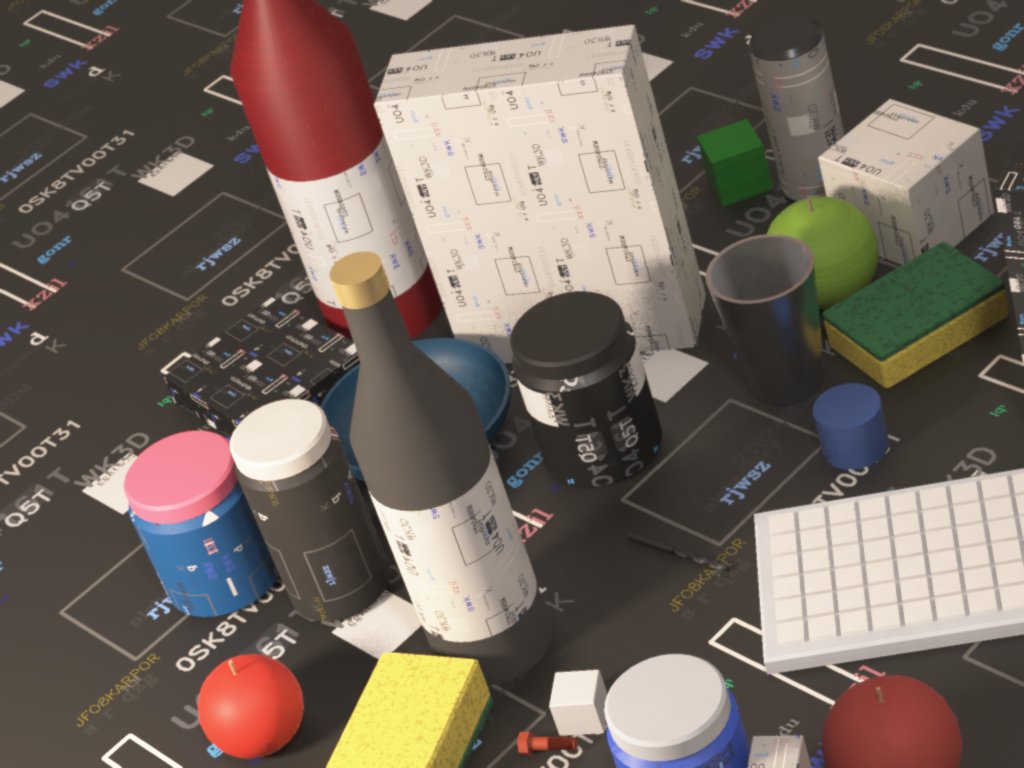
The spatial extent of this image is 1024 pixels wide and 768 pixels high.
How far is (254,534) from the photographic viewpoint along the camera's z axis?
165.0 cm

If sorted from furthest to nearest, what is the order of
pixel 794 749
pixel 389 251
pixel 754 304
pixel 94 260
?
pixel 94 260, pixel 389 251, pixel 754 304, pixel 794 749

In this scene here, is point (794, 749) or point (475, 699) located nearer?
point (794, 749)

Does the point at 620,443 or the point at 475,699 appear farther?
the point at 620,443

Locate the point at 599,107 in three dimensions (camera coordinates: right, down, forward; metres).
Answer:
(0.057, -0.179, 1.640)

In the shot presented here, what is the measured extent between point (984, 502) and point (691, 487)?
20.1 centimetres

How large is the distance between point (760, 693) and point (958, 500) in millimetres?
179

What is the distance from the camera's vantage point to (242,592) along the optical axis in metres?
1.658

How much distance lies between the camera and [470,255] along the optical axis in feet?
5.711

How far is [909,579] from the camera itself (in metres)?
1.518

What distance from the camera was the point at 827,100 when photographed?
180.3cm

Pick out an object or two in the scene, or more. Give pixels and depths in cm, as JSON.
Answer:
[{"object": "jar", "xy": [198, 525], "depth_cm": 161.8}, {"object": "cup", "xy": [771, 315], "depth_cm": 162.9}]

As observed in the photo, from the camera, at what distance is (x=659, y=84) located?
202.8cm

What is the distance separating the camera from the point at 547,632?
1572 millimetres

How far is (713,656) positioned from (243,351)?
48.6cm

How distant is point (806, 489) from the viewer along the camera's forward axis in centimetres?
162.3

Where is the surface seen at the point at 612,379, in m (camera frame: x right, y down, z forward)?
(0.064, -0.003, 1.621)

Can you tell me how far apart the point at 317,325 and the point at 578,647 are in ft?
1.294
